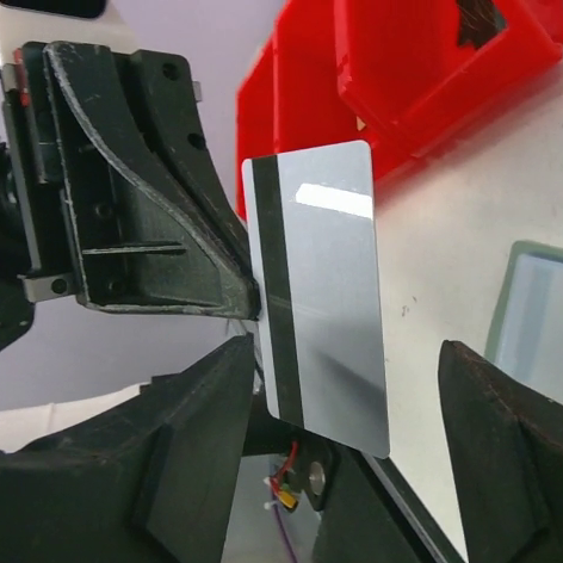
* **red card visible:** 0
